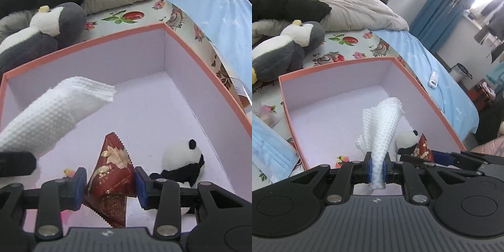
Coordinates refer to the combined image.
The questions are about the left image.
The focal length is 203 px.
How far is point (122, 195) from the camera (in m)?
0.133
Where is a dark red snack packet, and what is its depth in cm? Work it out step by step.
Pixel: (112, 173)
Edges: (103, 215), (124, 146)
Span in the image = √((124 − 103)² + (215 − 146)²) = 72 px
True span ≈ 5.2 cm
Depth = focal length × true span ÷ span in the image = 203 × 5.2 ÷ 72 = 14.7 cm
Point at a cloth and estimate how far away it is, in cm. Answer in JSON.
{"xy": [53, 119], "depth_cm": 16.3}
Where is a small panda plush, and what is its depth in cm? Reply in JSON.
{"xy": [183, 159], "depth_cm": 23.8}
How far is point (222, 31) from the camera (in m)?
0.452
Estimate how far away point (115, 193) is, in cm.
13.0
